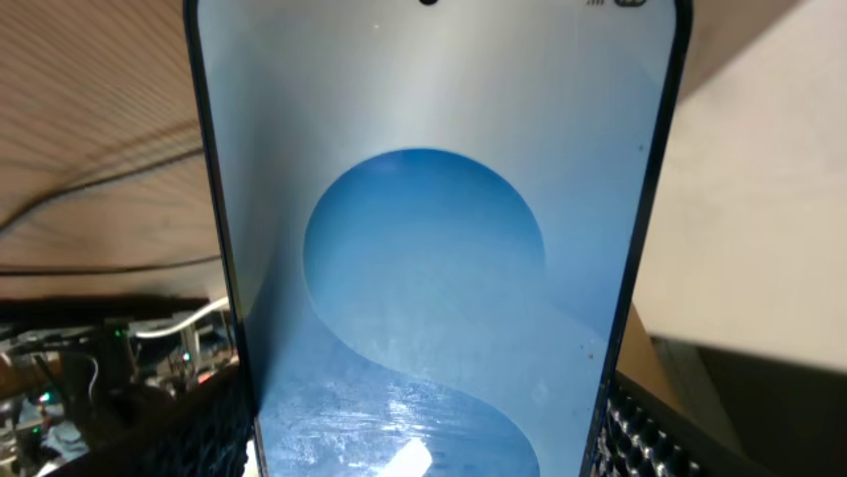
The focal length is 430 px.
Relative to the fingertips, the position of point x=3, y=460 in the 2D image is lower.
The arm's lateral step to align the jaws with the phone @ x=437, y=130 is 3 mm right.
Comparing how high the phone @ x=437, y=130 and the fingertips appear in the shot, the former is higher.
